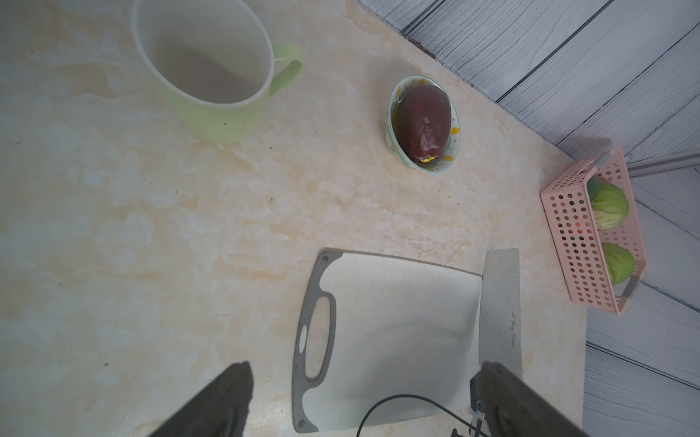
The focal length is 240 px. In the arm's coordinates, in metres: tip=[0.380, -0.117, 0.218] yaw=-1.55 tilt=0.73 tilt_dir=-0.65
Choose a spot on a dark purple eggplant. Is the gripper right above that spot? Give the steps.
Dark purple eggplant: at (424, 114)
Where the gripper would land: (269, 289)
Gap right in the picture ≈ 0.161 m
Gap up in the picture ≈ 0.193 m
Picture right, in the arm's axes = (cos(yaw), sin(yaw)) = (cos(-1.55), sin(-1.55)) = (0.021, -1.000)
Picture up, in the arm's axes = (-sin(yaw), cos(yaw)) = (1.000, 0.021)
Move = gap right × picture right + gap up × picture up = 0.161 × (0.021, -1.000) + 0.193 × (1.000, 0.021) = (0.196, -0.157) m
Target = tip + move = (0.380, -0.117) + (0.196, -0.157) = (0.576, -0.274) m
Distance to move = √(0.196² + (-0.157)²) = 0.251 m
Lined up (within 0.02 m)? 0.251 ≥ 0.02, so no
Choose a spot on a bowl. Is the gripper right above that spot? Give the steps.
Bowl: at (443, 161)
Where the gripper would land: (269, 289)
Gap right in the picture ≈ 0.219 m
Gap up in the picture ≈ 0.154 m
Picture right, in the arm's axes = (cos(yaw), sin(yaw)) = (cos(-1.55), sin(-1.55)) = (0.021, -1.000)
Picture up, in the arm's axes = (-sin(yaw), cos(yaw)) = (1.000, 0.021)
Move = gap right × picture right + gap up × picture up = 0.219 × (0.021, -1.000) + 0.154 × (1.000, 0.021) = (0.159, -0.216) m
Target = tip + move = (0.380, -0.117) + (0.159, -0.216) = (0.539, -0.333) m
Distance to move = √(0.159² + (-0.216)²) = 0.268 m
Lined up (within 0.02 m)? 0.268 ≥ 0.02, so no
